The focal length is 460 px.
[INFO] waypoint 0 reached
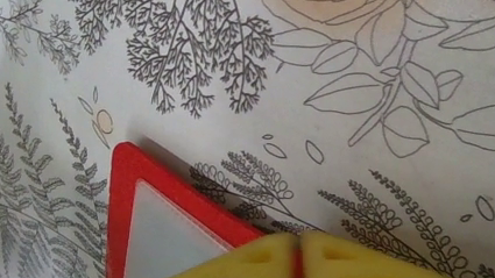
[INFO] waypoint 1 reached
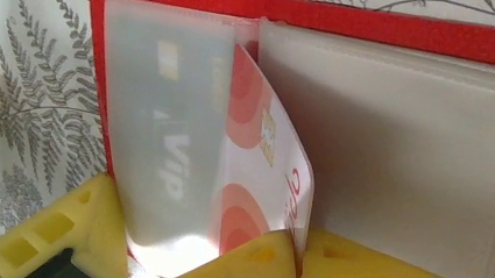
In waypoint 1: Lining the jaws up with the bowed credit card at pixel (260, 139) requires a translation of 0.9 cm left and 1.2 cm up.
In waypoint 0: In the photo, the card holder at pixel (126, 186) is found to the left of the gripper.
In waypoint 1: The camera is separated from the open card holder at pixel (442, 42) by 9.0 cm.
